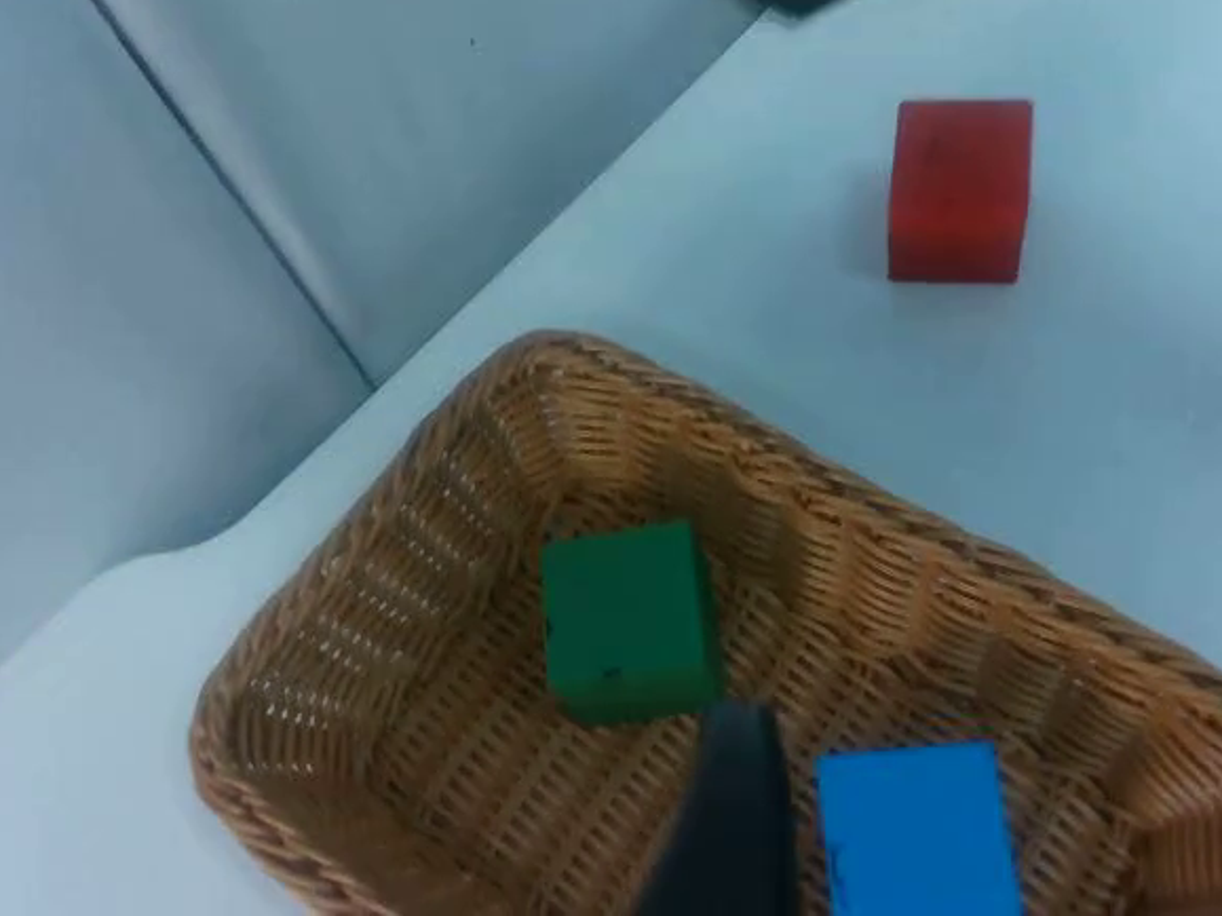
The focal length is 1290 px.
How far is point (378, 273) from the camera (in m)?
0.543
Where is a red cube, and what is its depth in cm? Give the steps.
Position in the image: (963, 191)
Edge pixels: (956, 281), (963, 99)
Apparent size = sqrt((963 - 956)^2 + (281 - 99)^2) = 182 px
Physical size ≈ 6.7 cm
Distance = focal length * physical size / apparent size = 1290 * 6.7 / 182 = 47.5 cm
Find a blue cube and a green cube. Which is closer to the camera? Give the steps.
Blue cube: at (914, 828), depth ≈ 35.3 cm
Green cube: at (627, 621), depth ≈ 39.9 cm
Depths: 35.3 < 39.9
Closer: blue cube
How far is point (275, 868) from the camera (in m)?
0.379
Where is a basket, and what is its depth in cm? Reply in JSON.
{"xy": [370, 621], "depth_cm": 44.2}
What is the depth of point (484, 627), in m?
0.463
